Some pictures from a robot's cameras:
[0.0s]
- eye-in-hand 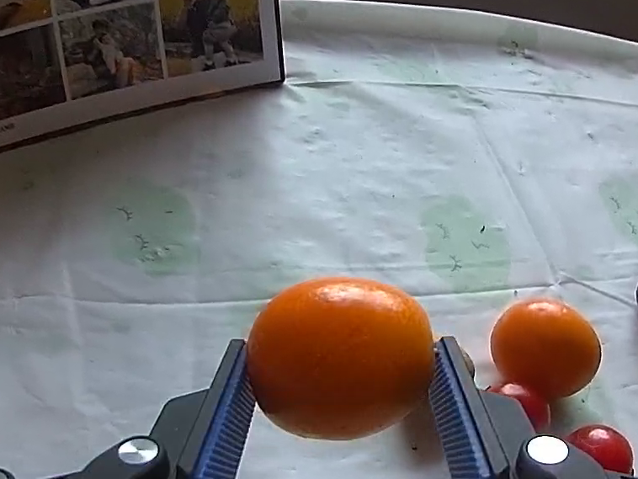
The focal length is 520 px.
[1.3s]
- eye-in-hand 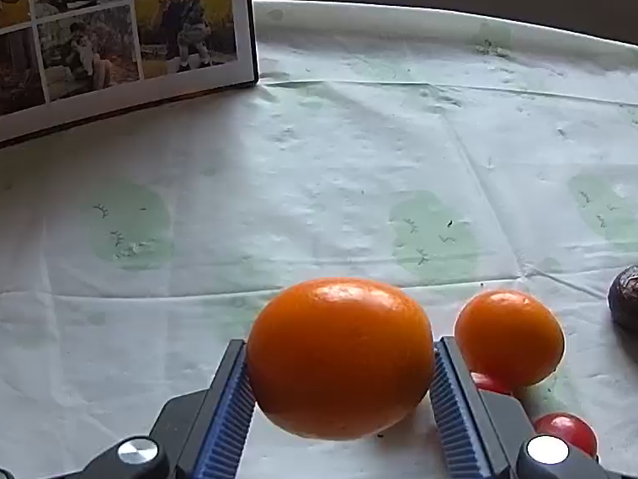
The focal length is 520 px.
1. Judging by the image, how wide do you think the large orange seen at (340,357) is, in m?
0.041 meters
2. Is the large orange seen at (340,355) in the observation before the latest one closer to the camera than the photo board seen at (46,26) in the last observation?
Yes
